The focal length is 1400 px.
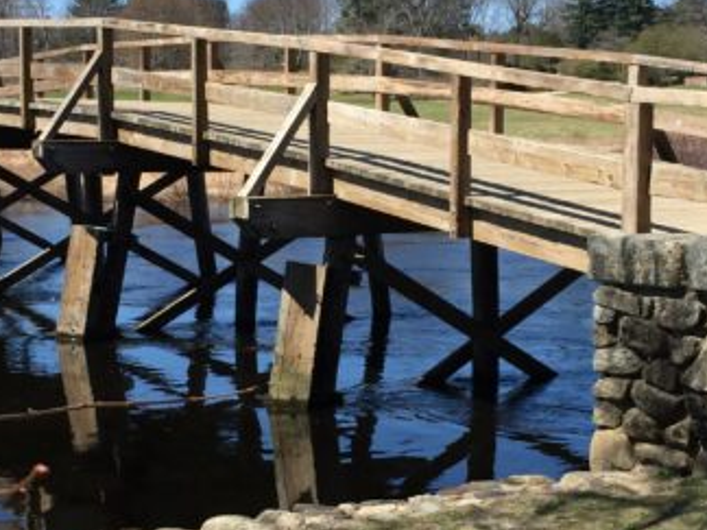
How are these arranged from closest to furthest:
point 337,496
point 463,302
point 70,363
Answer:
point 337,496 → point 70,363 → point 463,302

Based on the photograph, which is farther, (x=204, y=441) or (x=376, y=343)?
(x=376, y=343)

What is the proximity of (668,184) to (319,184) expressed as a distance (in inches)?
118

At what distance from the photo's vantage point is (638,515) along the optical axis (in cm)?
603

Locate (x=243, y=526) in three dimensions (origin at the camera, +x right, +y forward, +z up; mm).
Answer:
(-507, 6393, -1203)

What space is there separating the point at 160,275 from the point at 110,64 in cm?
660

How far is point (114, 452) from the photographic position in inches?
390

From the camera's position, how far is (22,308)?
16875 millimetres

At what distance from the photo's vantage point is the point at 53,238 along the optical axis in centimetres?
2604

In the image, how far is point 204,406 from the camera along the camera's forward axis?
1114 centimetres

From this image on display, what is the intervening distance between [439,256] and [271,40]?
35.8 ft

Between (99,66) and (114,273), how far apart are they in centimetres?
211

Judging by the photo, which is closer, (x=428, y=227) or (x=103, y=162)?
(x=428, y=227)

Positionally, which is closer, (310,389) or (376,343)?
(310,389)

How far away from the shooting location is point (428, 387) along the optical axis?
39.3ft

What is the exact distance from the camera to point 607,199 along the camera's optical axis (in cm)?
955

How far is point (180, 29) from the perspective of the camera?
1222 centimetres

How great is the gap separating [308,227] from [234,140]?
236 centimetres

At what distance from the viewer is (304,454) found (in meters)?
9.74

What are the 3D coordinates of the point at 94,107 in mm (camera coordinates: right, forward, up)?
(-2837, 15358, 1720)

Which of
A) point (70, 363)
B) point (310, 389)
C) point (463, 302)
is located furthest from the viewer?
point (463, 302)

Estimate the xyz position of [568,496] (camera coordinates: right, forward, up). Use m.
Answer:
(0.99, 6.46, -1.07)

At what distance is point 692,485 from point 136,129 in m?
8.39
